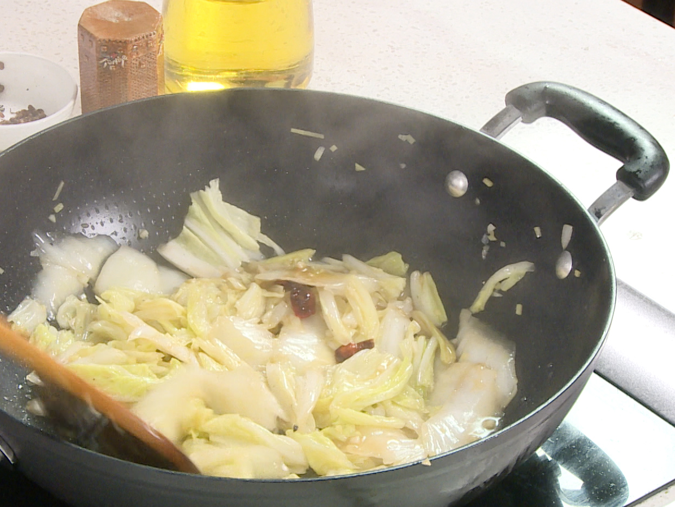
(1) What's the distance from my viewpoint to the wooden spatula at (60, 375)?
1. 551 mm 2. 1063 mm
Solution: 1.
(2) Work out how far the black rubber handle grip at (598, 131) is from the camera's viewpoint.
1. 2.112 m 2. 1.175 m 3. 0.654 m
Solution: 3.
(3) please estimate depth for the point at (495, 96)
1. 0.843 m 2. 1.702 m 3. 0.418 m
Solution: 1.
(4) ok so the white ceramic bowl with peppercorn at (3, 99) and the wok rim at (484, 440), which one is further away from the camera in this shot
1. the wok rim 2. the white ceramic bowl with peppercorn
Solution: 2.
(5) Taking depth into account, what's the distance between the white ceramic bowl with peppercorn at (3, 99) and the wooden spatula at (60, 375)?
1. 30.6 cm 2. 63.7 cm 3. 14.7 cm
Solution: 1.
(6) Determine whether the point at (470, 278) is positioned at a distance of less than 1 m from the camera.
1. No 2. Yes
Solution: 2.
